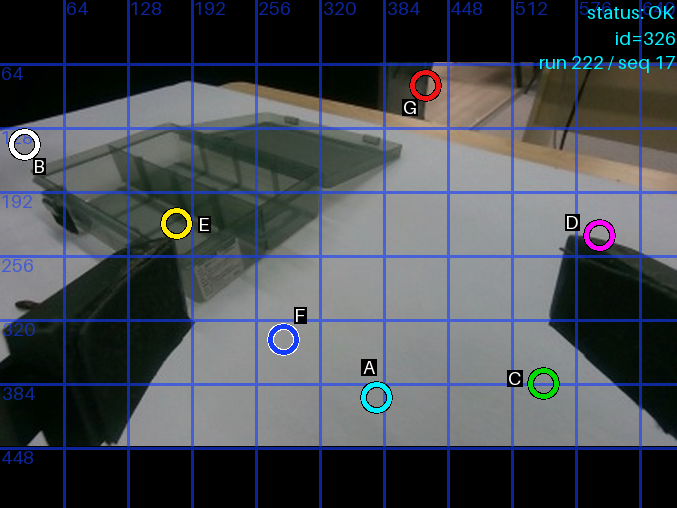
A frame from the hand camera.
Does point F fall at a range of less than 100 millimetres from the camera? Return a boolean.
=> False
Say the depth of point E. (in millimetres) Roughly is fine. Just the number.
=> 306
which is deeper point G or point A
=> point G
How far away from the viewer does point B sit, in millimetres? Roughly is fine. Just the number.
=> 451
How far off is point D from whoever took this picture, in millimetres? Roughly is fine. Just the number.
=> 279
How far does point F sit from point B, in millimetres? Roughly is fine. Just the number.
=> 461
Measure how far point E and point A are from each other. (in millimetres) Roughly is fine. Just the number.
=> 218
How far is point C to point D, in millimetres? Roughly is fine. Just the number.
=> 155
